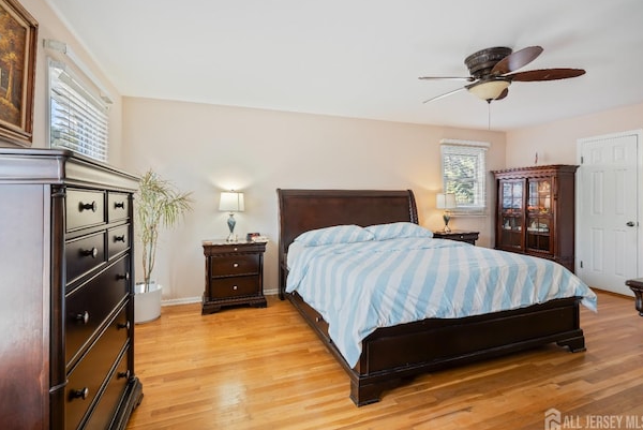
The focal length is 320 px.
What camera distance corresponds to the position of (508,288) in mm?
2357

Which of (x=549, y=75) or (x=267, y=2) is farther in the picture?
(x=549, y=75)

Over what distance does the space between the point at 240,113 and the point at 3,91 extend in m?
2.69

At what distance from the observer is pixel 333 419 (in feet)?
6.01

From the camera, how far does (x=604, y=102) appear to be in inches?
156

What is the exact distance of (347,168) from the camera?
15.0ft

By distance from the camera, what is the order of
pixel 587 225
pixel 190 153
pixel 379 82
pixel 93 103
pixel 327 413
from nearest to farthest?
pixel 327 413 → pixel 93 103 → pixel 379 82 → pixel 190 153 → pixel 587 225

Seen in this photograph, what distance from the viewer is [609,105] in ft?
13.5

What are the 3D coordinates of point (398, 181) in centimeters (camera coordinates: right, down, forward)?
(116, -50, 485)

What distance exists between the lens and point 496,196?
17.9ft

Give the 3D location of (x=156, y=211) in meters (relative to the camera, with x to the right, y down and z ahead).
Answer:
(-1.81, -0.03, 3.47)

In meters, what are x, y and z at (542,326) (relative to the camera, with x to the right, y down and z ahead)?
(1.74, 0.88, 2.55)

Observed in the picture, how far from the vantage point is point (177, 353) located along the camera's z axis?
2.58 meters

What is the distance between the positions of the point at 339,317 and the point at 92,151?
258 centimetres

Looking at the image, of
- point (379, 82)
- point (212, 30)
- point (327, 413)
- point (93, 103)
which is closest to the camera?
point (327, 413)

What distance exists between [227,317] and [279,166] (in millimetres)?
1971

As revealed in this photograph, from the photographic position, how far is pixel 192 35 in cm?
235

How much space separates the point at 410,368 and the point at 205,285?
2.52 meters

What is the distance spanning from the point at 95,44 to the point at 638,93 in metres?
5.49

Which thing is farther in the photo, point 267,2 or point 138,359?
point 138,359

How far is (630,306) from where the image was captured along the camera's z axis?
375 cm

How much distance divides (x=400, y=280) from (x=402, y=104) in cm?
265

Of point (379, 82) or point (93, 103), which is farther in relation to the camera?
point (379, 82)
